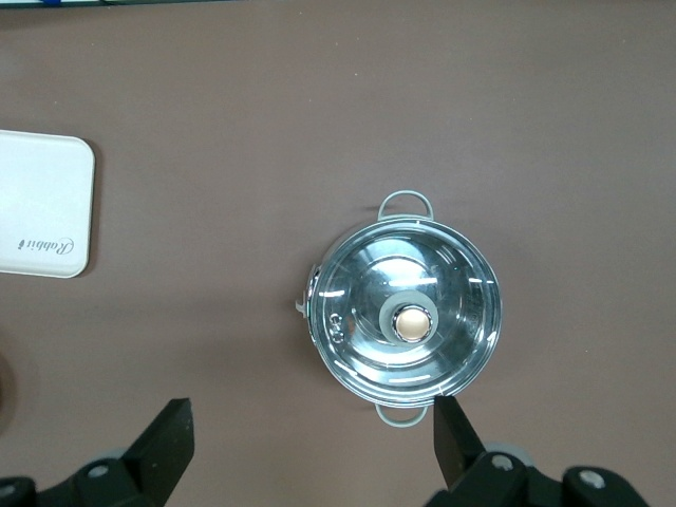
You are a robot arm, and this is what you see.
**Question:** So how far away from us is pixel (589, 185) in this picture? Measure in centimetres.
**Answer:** The camera depth at pixel (589, 185) is 63.7 cm.

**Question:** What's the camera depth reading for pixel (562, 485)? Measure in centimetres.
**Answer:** Along the camera's viewing axis, pixel (562, 485) is 10.1 cm out.

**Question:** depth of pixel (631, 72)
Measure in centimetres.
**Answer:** The distance between the camera and pixel (631, 72) comes out to 62.8 cm.

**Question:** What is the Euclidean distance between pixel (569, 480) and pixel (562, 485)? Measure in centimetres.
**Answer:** The real-world distance between pixel (569, 480) and pixel (562, 485) is approximately 0.6 cm.

